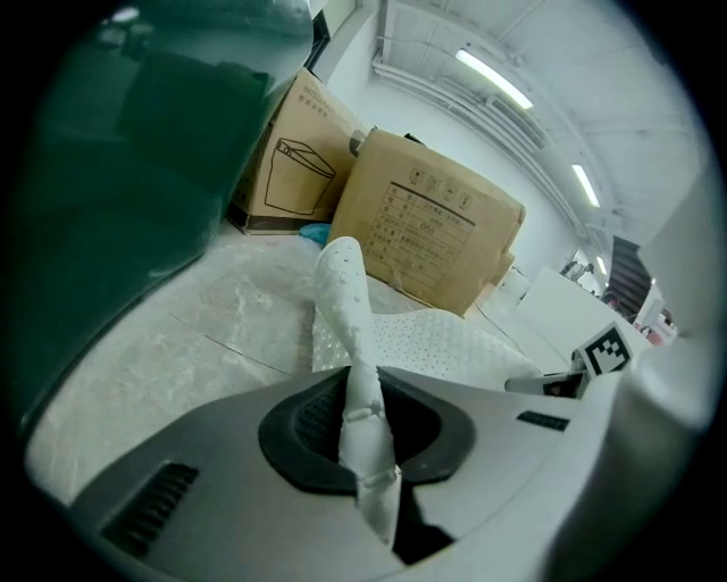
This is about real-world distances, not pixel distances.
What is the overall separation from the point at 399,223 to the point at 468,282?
0.30 meters

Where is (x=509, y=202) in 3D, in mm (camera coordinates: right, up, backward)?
(445, 250, -384)

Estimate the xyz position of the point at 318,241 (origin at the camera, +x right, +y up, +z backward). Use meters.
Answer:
(-0.174, 0.189, -0.692)

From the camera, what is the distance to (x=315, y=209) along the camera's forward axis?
70.5 cm

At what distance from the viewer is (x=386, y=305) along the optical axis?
47.3 centimetres

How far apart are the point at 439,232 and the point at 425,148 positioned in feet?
0.83

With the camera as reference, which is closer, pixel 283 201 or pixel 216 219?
pixel 216 219

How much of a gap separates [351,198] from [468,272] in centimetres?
44.3

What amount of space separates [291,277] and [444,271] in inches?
17.97

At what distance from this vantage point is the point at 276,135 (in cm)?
36.6

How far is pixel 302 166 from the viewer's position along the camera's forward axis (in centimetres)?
50.7

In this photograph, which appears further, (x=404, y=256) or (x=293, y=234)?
(x=293, y=234)

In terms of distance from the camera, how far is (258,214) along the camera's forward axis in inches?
19.33

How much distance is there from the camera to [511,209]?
0.39 meters

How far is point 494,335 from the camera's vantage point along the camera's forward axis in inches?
23.57

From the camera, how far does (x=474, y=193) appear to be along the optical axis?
40.5 cm

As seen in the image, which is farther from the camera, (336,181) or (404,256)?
(336,181)

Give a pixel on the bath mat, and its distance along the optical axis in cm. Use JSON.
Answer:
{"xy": [361, 375], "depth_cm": 9.7}
